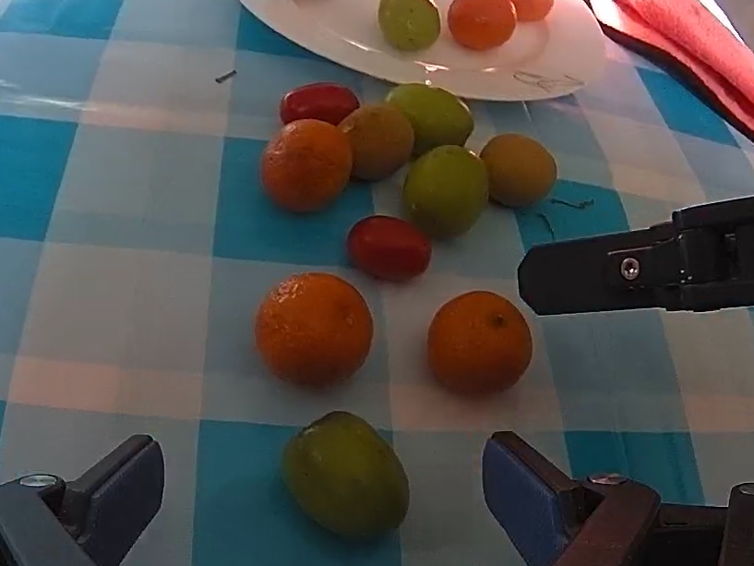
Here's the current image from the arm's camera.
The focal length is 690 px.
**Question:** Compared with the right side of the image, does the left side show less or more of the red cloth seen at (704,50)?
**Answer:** less

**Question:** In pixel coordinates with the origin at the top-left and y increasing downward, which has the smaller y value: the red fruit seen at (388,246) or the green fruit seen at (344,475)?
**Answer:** the red fruit

